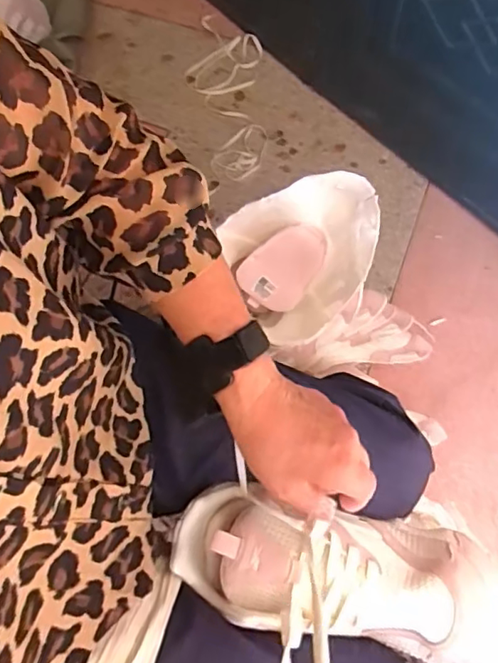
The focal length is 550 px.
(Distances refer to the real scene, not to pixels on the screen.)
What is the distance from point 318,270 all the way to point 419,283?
414 millimetres

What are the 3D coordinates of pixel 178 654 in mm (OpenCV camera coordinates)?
(-49, 226, 423)

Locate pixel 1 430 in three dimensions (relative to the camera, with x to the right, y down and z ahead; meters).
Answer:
(-0.111, 0.042, 0.257)

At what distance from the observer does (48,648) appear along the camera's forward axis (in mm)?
376

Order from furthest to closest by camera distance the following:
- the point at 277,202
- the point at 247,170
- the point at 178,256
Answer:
the point at 247,170
the point at 277,202
the point at 178,256

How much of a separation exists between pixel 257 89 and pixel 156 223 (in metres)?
0.959

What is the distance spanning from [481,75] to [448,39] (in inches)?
2.90

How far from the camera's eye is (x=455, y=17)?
755mm

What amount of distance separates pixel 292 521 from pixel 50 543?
0.576ft

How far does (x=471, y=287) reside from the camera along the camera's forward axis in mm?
993

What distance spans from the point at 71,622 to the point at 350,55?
98.0 centimetres

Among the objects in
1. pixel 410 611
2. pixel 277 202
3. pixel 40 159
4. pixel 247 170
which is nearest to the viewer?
pixel 40 159

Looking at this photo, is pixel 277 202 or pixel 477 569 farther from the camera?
pixel 277 202

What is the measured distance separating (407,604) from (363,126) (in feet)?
3.001

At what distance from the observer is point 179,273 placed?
338mm

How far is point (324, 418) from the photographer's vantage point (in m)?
0.372

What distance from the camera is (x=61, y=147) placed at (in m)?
0.289

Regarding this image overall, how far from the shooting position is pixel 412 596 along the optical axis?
41.9cm

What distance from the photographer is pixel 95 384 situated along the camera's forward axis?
363mm

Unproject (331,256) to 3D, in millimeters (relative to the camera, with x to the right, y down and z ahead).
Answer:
(98, -92, 639)

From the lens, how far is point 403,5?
0.814m

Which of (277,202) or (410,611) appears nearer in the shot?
(410,611)
